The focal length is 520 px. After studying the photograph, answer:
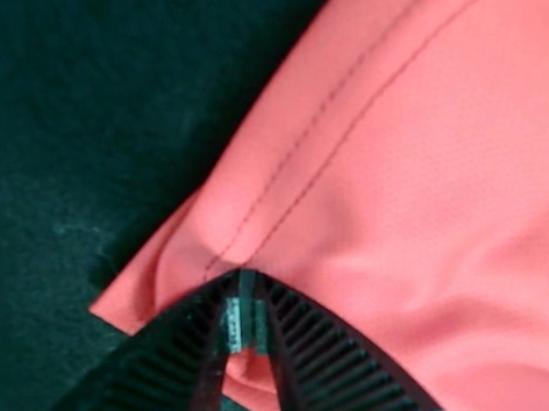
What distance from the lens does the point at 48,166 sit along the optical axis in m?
0.13

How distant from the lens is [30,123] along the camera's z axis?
0.415ft

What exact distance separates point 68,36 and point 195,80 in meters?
0.03

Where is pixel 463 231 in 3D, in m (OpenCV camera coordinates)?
(0.047, 0.006, 0.128)

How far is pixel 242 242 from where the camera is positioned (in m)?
0.13

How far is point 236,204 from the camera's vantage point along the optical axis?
0.13 meters

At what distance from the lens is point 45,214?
0.14m

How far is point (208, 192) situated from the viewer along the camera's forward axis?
126 mm

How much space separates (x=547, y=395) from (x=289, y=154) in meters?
0.11

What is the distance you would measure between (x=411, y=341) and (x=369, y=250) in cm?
3.5

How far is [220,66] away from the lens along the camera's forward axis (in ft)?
0.39

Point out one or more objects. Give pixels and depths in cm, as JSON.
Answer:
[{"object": "dark table", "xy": [43, 113], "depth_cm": 12.5}, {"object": "red shirt", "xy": [461, 195], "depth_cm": 12.3}]

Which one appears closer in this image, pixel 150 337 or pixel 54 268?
pixel 150 337

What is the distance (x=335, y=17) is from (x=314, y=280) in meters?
0.06

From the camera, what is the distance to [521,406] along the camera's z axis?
0.521 feet

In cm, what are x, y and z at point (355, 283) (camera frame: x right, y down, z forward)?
(2.1, 2.1, 13.6)
